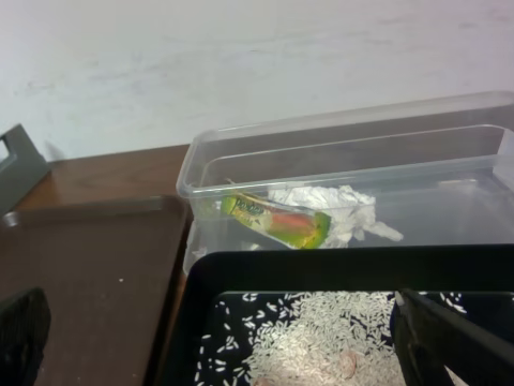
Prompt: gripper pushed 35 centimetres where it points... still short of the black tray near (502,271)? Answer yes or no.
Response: No

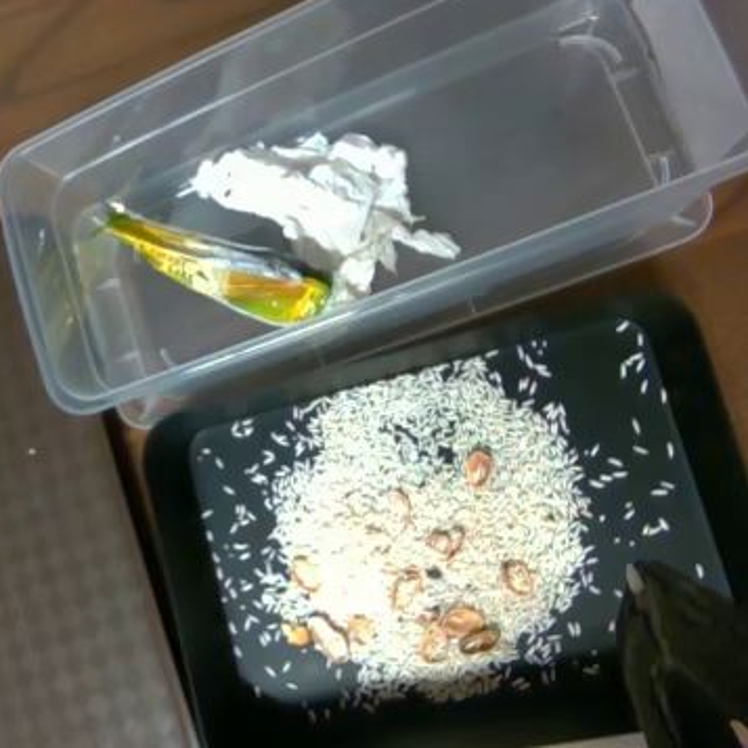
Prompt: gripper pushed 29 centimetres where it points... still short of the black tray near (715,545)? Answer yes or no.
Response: No

